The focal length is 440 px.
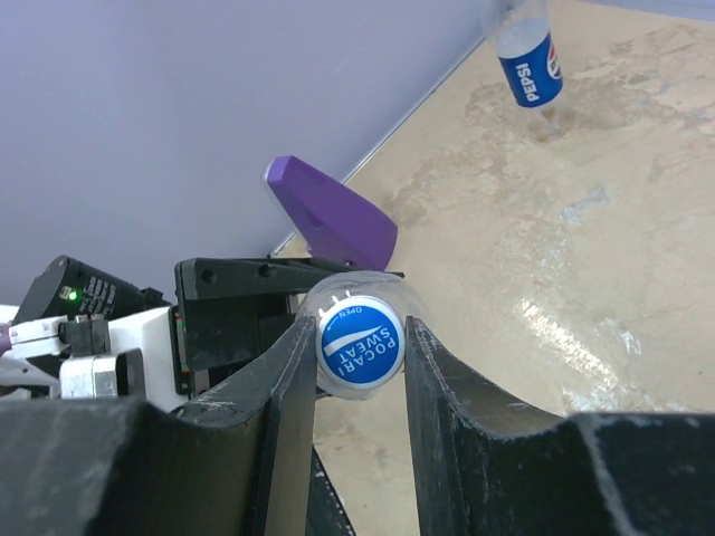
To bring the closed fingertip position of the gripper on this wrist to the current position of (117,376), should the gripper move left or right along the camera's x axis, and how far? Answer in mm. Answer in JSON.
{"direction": "left", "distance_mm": 108}

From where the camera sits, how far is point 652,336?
0.405 m

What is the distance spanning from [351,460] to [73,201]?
527 millimetres

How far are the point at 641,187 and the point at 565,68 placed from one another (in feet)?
0.761

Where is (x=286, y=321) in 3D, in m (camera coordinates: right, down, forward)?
(-0.051, 0.030, 0.282)

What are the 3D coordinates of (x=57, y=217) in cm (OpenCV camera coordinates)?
(-44.2, -8.3, 62.2)

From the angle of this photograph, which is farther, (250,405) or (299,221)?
(299,221)

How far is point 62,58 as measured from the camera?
52.5 cm

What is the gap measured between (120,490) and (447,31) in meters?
0.855

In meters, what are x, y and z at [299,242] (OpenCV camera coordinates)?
(-0.114, -0.055, 0.760)

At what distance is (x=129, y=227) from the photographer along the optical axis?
2.229 ft

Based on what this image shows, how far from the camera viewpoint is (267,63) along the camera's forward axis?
2.101 ft

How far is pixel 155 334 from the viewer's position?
229 millimetres

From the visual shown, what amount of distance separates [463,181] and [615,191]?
0.194m

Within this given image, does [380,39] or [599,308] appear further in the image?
[380,39]

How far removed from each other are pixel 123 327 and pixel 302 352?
6.09 inches

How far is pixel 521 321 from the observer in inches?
18.90

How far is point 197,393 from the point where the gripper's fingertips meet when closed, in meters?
0.134

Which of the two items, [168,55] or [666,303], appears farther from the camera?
[168,55]

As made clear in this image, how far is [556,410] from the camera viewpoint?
422 millimetres

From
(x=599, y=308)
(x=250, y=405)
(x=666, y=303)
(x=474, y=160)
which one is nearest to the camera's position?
(x=250, y=405)

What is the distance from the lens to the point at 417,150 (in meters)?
0.694

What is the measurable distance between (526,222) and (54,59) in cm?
60.2

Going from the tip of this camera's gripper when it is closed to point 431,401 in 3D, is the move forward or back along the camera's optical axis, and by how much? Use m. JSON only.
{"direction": "back", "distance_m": 0.069}

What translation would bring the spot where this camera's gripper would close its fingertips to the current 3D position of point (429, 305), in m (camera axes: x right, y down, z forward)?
(0.081, 0.021, 0.404)

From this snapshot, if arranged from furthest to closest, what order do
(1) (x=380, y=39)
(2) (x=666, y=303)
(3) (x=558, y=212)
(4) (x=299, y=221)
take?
(1) (x=380, y=39) → (4) (x=299, y=221) → (3) (x=558, y=212) → (2) (x=666, y=303)

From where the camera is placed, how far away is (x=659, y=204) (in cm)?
45.3
